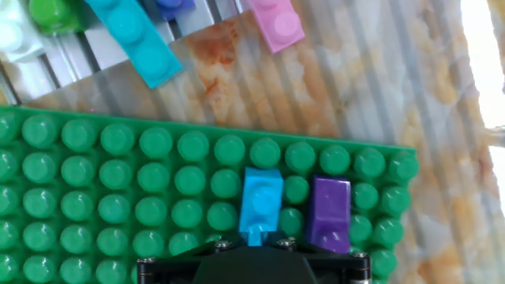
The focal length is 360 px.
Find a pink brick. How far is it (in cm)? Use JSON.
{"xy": [278, 19], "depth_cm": 29.5}
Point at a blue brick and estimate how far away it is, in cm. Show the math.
Pixel: (262, 199)
Endpoints: (242, 205), (279, 209)
Span in pixels = sqrt((279 - 242)**2 + (209 - 205)**2) = 37 px
Physical span ~ 3.1 cm
Distance = focal length * physical span / span in pixels = 360 * 3.1 / 37 = 30.2 cm
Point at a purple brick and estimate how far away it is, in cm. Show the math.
Pixel: (328, 220)
Endpoints: (308, 214), (349, 214)
Span in pixels = 349 - 308 = 41 px
Physical span ~ 3.6 cm
Distance = focal length * physical span / span in pixels = 360 * 3.6 / 41 = 31.6 cm
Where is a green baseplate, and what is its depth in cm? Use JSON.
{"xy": [121, 185], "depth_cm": 31.3}
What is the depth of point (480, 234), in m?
0.394
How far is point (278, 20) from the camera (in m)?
0.296
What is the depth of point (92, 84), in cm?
33.1
